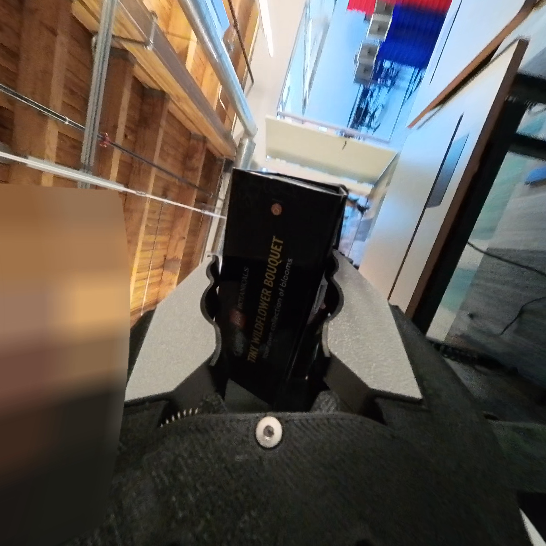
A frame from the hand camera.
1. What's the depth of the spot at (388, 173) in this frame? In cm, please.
Roughly 413.2 centimetres from the viewpoint.
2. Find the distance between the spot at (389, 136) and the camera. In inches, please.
Approximately 186.9 inches.
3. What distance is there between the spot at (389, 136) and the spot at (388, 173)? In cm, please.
Around 124.3 centimetres, point to point.
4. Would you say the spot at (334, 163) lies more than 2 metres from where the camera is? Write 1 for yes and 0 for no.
1
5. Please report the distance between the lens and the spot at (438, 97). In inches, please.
Depth: 42.3 inches.
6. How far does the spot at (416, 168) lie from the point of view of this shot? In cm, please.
Maybe 115.6 centimetres.
